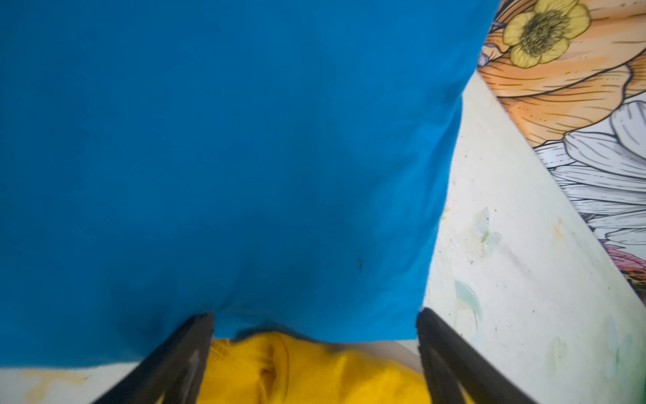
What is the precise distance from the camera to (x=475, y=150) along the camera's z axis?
228 mm

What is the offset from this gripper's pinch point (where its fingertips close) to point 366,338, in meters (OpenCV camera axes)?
(0.029, 0.022, 0.029)

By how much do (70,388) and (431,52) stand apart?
243 millimetres

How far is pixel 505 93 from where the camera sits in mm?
272

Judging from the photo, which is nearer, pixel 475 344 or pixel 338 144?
pixel 338 144

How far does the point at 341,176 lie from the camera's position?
11.6 cm

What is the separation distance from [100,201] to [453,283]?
0.816 ft

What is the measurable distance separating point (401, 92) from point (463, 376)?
0.123 meters

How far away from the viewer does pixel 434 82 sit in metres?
0.139

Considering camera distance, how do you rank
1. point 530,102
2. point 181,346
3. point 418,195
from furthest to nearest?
1. point 530,102
2. point 418,195
3. point 181,346

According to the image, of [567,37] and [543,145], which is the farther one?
[543,145]

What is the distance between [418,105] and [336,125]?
0.057m

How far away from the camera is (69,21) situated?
76 mm

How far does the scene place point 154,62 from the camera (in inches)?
3.34

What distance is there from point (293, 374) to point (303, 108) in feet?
0.429

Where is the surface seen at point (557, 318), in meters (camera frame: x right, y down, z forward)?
(0.296, 0.141, 0.277)

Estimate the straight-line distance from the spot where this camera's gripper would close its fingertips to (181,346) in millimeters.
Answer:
47

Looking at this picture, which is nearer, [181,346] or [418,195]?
[181,346]

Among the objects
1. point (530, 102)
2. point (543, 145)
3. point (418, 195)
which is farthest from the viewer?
point (543, 145)

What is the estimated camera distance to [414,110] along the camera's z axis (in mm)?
135

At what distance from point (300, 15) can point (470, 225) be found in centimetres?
22.1

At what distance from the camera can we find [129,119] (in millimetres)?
82

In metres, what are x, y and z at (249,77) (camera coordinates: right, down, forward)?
(-0.028, -0.047, 0.098)

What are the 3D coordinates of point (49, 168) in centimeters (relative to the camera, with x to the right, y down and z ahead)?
(-8.7, -0.8, 7.4)

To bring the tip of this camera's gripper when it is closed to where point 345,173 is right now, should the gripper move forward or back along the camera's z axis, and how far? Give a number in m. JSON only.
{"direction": "forward", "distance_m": 0.022}

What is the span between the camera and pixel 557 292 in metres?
0.280

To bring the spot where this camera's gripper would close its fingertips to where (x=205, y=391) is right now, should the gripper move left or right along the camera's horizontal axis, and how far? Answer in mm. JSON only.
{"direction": "left", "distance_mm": 54}
